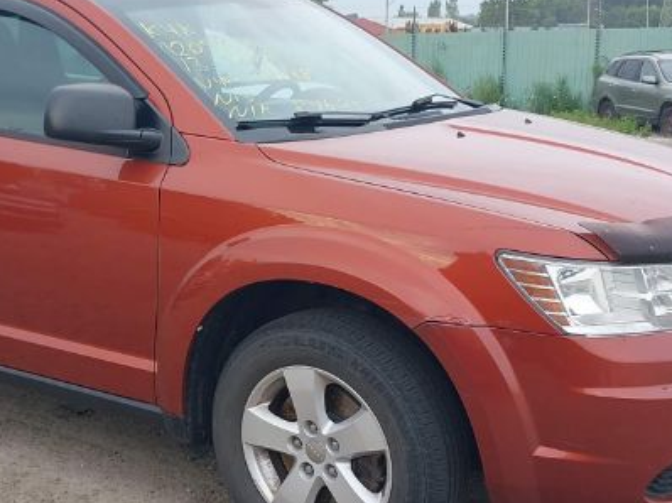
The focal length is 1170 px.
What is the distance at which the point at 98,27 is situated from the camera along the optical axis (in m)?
3.89

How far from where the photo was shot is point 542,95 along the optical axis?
25.2 metres

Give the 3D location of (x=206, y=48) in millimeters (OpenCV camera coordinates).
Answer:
(-447, -705, 4025)

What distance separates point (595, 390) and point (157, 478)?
1791 mm

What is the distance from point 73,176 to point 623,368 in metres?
1.83

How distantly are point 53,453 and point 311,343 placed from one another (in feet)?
5.01

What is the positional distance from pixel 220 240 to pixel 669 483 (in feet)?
4.66

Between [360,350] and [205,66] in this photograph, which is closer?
[360,350]

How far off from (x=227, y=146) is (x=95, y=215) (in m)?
0.51

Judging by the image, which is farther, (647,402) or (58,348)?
(58,348)

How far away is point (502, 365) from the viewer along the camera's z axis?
3136mm

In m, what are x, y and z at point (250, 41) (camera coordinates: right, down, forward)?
(-0.31, -0.77, 4.25)

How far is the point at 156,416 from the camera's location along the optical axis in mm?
3811

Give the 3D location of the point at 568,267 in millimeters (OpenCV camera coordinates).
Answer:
(592, 42, 3115)

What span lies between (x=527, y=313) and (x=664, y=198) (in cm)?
62

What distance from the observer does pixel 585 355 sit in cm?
307

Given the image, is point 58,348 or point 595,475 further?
point 58,348

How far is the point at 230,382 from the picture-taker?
3.57 m

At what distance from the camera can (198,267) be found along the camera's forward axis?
357 cm

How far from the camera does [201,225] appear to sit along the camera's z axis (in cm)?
356

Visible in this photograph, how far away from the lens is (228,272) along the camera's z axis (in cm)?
349
